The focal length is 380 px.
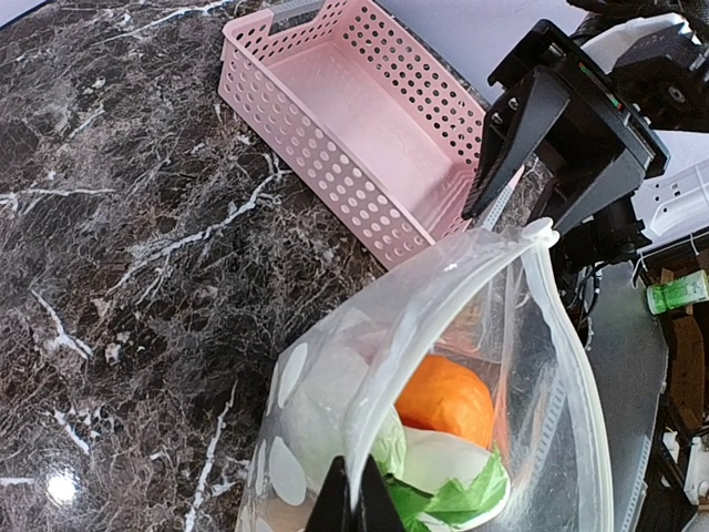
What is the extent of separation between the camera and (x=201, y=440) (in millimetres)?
252

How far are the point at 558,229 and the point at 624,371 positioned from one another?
0.589 metres

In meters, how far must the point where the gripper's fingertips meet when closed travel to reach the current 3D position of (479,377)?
0.132

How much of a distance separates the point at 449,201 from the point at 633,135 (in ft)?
0.957

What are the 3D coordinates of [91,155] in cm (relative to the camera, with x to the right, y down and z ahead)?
(-22.0, -9.7, 27.0)

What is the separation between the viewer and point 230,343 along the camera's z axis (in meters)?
0.284

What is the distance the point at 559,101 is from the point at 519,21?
51.0 cm

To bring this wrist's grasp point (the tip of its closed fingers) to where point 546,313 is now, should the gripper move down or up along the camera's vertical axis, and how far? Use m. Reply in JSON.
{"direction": "up", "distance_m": 0.036}

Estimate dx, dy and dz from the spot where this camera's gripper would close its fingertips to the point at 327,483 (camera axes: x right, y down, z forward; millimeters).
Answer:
(-6, -6, -17)

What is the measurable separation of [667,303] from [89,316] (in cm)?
96.0

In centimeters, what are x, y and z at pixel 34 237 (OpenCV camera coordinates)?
(-24.7, -2.4, 23.2)

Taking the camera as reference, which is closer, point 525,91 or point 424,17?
point 525,91

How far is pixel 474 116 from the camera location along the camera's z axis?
1.314 ft

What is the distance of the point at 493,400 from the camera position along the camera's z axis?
0.184 meters

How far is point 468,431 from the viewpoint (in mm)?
183

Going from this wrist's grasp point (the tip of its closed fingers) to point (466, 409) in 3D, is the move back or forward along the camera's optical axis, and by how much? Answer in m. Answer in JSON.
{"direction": "forward", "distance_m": 0.095}

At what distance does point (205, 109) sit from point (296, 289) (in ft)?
0.648

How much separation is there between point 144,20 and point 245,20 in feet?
0.530

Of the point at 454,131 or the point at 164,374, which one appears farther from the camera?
the point at 454,131

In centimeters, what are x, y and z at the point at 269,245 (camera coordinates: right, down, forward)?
(-6.5, -1.9, 32.3)

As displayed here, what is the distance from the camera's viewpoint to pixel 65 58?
0.275 m

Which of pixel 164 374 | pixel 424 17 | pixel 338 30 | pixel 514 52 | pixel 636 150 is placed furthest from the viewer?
pixel 424 17

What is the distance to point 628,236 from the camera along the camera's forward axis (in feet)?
1.282

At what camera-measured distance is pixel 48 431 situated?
7.86 inches

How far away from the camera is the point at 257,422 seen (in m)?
0.274

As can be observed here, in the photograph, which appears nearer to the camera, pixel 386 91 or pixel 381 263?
pixel 381 263

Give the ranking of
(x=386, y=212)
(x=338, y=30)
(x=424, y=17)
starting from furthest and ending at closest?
(x=424, y=17) → (x=338, y=30) → (x=386, y=212)
